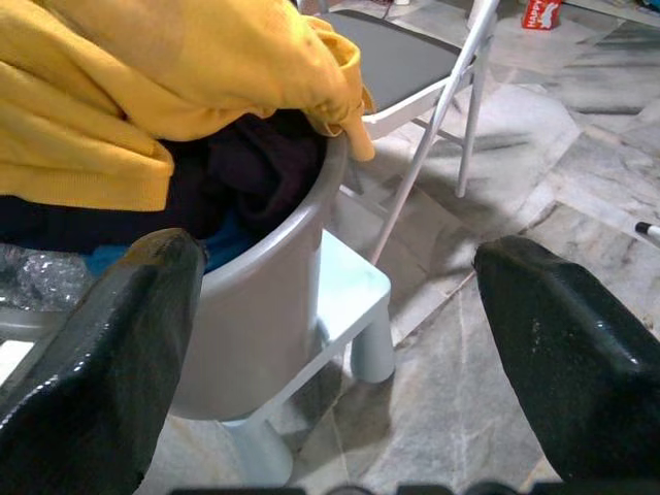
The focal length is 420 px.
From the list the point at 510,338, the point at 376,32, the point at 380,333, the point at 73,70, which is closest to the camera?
the point at 510,338

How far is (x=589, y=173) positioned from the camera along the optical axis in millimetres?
1174

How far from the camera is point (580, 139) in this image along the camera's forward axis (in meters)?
1.270

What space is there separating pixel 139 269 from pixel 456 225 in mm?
1032

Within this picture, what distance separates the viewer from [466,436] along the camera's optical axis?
72.8 centimetres

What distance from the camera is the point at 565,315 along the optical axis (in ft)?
0.222

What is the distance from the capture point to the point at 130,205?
0.221 metres

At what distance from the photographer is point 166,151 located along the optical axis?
0.232m

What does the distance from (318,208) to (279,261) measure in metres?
0.041

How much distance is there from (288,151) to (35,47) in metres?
0.142

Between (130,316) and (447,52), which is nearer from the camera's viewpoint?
(130,316)

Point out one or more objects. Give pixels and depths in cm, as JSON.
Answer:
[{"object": "dark navy garment", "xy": [248, 166], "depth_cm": 27.0}, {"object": "small pale stool", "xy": [352, 299], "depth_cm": 59.1}]

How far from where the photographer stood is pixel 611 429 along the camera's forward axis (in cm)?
6.0

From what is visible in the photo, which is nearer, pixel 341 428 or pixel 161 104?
pixel 161 104

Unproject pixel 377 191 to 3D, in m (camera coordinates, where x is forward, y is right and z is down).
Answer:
(1.141, 0.129, -0.144)

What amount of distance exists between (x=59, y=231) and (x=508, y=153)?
123.3 centimetres

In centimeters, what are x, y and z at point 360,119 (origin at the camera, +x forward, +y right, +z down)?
(32.4, 2.3, -9.7)

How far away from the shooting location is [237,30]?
0.764 ft
